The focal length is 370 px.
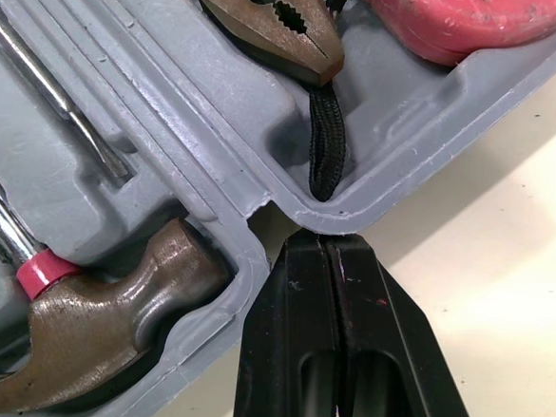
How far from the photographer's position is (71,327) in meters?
0.091

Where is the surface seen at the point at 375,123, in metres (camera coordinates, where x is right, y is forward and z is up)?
(0.026, 0.097, 0.023)

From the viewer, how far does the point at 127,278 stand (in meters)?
0.093

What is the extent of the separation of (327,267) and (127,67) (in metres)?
0.073

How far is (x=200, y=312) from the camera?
0.088 metres

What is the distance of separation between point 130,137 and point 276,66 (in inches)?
1.61

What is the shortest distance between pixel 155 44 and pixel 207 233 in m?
0.051

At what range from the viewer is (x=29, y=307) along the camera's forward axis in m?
0.096

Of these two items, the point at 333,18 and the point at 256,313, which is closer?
the point at 256,313

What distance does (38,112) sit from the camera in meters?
0.099

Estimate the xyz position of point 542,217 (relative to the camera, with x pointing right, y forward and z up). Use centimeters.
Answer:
(6.8, 9.3, -0.2)

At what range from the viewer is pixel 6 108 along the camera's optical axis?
0.099 meters

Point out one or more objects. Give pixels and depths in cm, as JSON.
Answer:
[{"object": "hammer", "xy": [105, 330], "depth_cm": 9.0}]

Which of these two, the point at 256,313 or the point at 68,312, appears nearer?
the point at 256,313

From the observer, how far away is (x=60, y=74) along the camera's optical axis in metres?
0.100

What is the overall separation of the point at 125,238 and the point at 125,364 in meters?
0.030

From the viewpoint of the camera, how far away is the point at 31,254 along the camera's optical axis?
0.097 m
